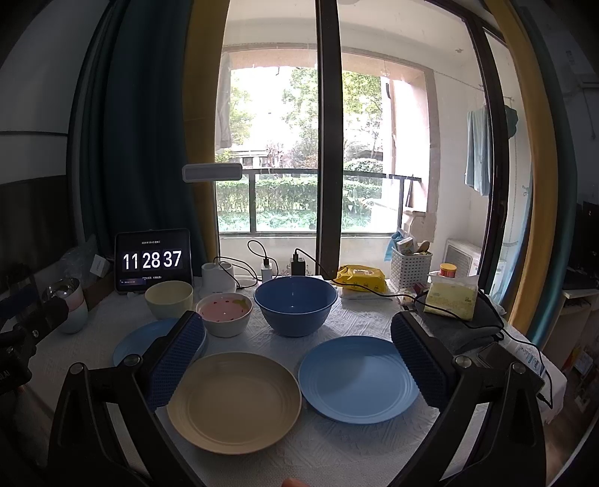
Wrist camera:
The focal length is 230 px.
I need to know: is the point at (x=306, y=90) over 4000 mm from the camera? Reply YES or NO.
NO
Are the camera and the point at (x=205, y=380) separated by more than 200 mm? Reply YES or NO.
YES
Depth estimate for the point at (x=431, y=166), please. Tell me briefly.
Roughly 1927 mm from the viewpoint.
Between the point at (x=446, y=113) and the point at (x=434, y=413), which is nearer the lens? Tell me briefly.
The point at (x=434, y=413), I think.
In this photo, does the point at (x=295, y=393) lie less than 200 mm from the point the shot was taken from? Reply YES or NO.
NO
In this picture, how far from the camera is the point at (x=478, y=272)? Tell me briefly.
Somewhere near 868 mm.
